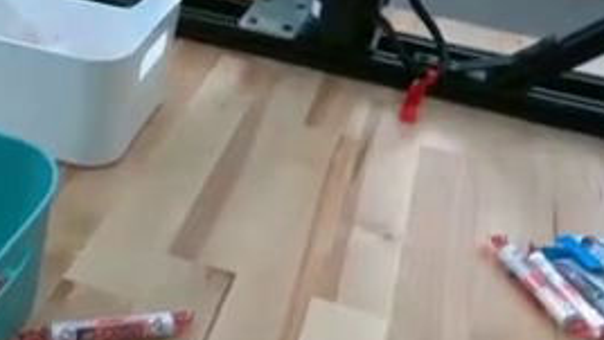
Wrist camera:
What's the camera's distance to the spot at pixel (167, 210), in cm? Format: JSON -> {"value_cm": 44.7}
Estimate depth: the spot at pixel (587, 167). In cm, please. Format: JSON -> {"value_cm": 58.5}
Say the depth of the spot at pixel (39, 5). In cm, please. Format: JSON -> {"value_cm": 55.1}
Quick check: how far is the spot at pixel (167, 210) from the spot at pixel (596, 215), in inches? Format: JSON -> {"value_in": 11.5}
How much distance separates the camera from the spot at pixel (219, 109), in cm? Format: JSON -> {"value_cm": 56.0}
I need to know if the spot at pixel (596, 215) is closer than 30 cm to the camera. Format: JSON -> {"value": false}
